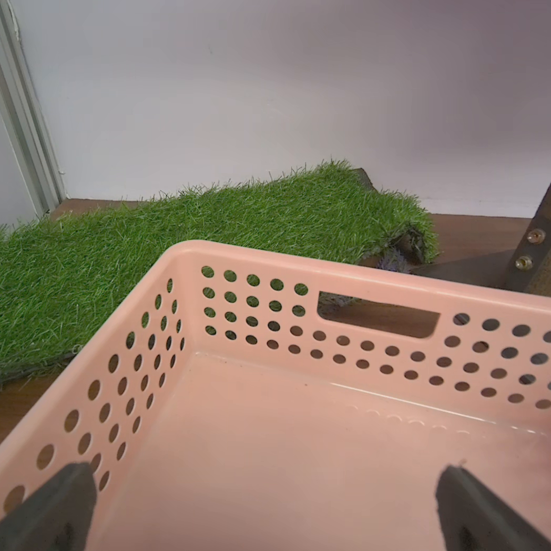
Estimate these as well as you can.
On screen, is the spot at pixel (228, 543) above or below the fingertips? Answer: below
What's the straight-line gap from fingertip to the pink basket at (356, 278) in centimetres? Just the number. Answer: 13.8
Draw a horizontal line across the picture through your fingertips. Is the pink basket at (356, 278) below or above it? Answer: above
